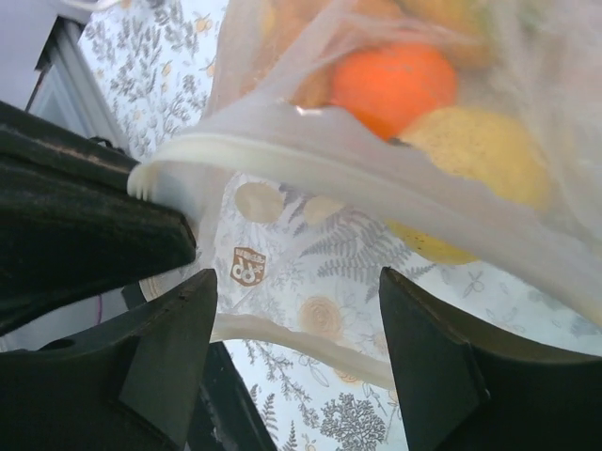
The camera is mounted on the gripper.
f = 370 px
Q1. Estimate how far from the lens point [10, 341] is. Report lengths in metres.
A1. 0.547

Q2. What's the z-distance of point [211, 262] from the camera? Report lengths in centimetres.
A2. 36.6

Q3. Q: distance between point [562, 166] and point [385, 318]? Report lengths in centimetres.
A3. 15.3

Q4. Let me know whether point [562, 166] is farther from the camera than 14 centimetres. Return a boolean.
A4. true

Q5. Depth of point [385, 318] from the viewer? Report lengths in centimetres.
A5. 13.9

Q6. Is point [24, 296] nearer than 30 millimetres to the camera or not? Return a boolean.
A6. false

